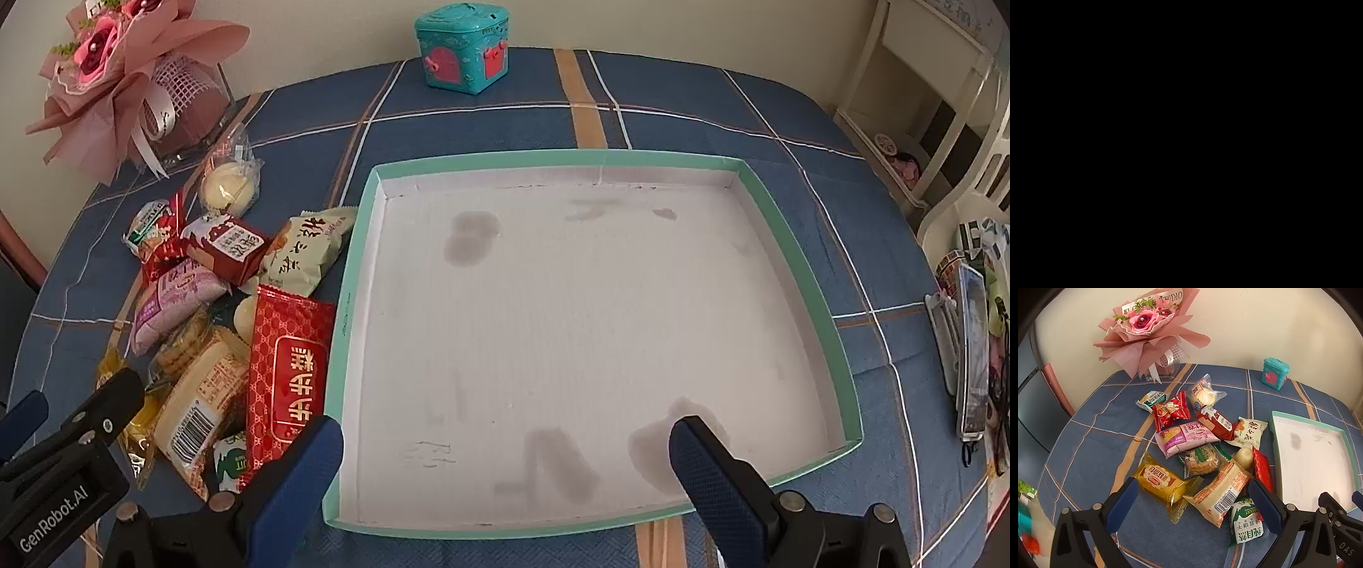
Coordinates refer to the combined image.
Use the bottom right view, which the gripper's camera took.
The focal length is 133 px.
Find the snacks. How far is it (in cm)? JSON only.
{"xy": [1201, 443], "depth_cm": 23.3}
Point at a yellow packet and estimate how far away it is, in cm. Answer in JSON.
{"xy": [1158, 482], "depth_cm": 16.7}
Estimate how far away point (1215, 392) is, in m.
0.279
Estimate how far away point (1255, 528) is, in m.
0.135
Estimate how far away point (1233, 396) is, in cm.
32.6
